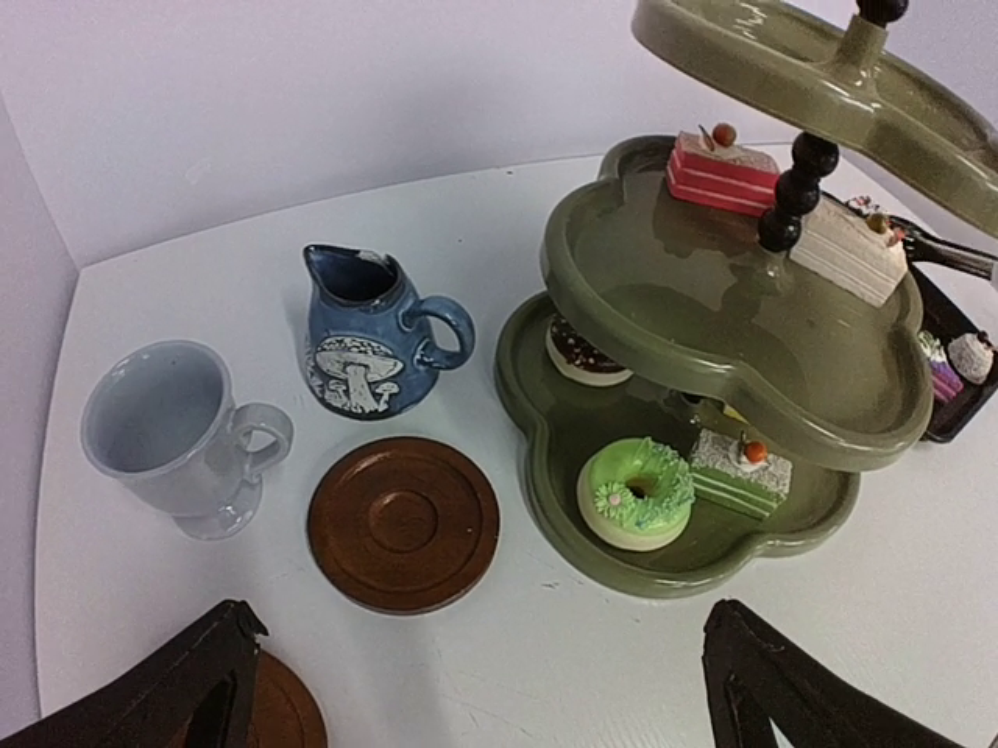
(1) Could you estimate how far the brown coaster at (403,515) is from the fingertips of the gripper?
Options: 1.146 metres | 0.649 metres | 0.368 metres | 0.208 metres
Solution: 0.208 metres
(2) Robot, how far are your fingertips from the white mug?
Options: 0.518 metres | 0.253 metres | 2.164 metres | 1.058 metres
Solution: 0.253 metres
